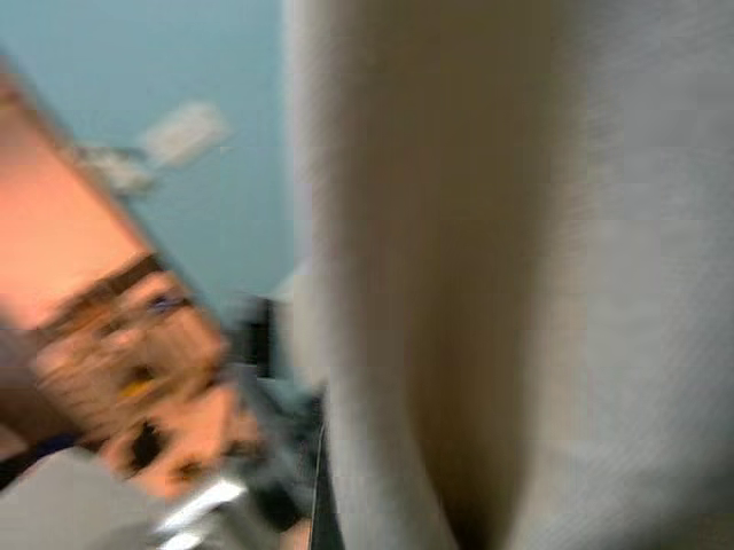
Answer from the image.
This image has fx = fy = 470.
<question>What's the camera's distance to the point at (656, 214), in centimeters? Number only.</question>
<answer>5.2</answer>
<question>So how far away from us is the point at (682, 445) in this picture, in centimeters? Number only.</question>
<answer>5.2</answer>
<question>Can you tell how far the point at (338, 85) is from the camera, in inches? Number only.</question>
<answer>2.0</answer>
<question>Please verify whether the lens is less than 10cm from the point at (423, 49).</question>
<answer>Yes</answer>
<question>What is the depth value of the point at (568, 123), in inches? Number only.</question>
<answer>2.1</answer>
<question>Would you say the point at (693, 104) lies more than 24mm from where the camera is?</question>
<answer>Yes</answer>
